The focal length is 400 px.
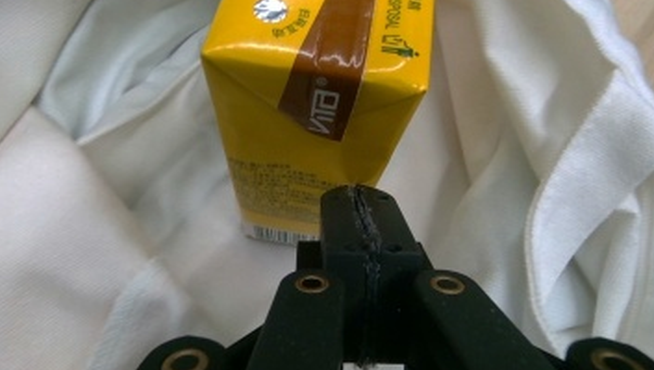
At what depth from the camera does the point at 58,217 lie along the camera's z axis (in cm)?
11.3

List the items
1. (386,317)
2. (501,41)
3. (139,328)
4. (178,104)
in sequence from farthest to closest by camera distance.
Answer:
(178,104) > (501,41) > (139,328) > (386,317)

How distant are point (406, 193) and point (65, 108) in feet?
0.46

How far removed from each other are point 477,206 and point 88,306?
5.02 inches

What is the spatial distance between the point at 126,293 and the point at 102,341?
0.56 inches

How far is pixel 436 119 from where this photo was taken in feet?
0.61

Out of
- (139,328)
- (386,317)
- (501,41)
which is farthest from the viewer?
(501,41)

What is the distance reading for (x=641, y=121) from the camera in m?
0.11

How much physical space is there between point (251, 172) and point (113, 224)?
42 millimetres

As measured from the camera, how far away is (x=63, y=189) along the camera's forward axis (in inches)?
4.65

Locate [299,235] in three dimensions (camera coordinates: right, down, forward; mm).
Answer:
(-11, 19, 152)

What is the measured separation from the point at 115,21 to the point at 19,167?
0.232 feet

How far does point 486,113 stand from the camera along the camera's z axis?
0.16 meters

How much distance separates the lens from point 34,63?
0.439ft

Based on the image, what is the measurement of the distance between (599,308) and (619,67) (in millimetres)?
75

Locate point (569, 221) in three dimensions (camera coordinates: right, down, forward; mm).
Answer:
(74, 11, 123)

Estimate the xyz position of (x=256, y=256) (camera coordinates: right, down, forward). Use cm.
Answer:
(-2.9, 2.9, 16.2)

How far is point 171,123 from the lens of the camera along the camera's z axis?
17.4cm

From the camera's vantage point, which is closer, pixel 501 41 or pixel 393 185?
pixel 501 41

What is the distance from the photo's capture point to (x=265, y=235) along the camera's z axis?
159 mm

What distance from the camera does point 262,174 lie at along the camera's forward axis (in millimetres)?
122

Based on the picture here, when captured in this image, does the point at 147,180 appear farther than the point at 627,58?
Yes

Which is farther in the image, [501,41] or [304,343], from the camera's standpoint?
[501,41]
